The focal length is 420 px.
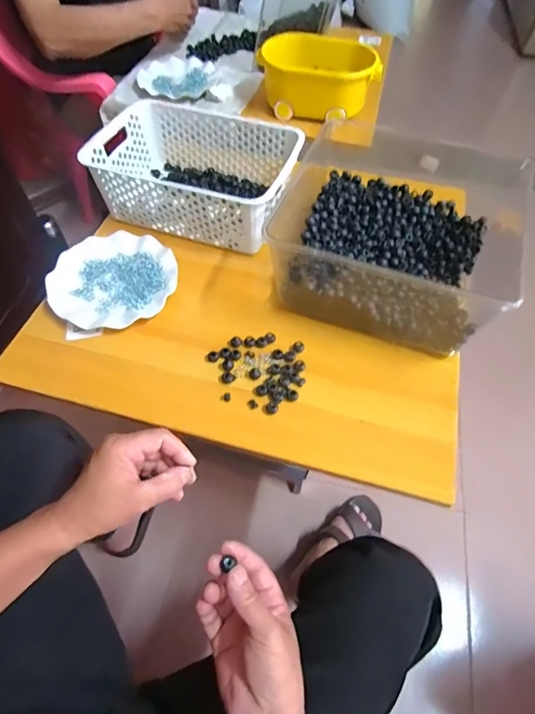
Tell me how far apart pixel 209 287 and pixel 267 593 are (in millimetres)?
419

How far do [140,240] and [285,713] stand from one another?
60.5 cm

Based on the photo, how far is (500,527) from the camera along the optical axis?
43.08 inches

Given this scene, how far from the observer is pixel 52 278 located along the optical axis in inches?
24.23

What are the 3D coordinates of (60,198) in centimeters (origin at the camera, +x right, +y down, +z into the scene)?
(-71.5, -54.6, 144.5)

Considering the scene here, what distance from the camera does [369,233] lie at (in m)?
0.647

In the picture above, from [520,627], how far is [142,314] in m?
1.113

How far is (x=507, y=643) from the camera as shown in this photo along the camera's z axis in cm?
99.1

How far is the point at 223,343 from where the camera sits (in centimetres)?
57.8

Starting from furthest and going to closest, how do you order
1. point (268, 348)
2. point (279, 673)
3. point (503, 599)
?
1. point (503, 599)
2. point (268, 348)
3. point (279, 673)

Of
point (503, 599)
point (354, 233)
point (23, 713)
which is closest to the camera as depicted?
point (23, 713)

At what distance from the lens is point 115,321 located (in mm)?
581

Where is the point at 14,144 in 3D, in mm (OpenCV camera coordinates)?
(-754, -632, 1247)

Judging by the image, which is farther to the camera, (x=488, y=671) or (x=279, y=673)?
(x=488, y=671)

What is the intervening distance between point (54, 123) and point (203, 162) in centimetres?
81.3

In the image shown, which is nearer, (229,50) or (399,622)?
(399,622)

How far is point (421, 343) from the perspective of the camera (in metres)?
0.549

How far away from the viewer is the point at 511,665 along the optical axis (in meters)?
0.961

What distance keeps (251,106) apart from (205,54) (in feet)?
0.792

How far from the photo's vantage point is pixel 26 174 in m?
1.321

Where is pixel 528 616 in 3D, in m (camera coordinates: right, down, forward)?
(0.615, 0.611, 0.984)

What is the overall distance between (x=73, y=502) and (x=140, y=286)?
340 mm
